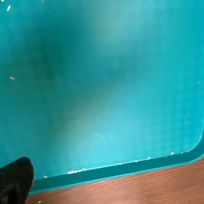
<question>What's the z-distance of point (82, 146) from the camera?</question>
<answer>30.7 cm.</answer>
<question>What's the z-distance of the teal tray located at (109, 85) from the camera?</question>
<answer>26.7 cm.</answer>
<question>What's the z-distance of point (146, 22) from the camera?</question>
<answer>23.6 cm.</answer>
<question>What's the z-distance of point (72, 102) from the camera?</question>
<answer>27.4 cm.</answer>
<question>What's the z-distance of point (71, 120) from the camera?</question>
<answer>28.6 cm.</answer>
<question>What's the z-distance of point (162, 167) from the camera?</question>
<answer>32.4 cm.</answer>
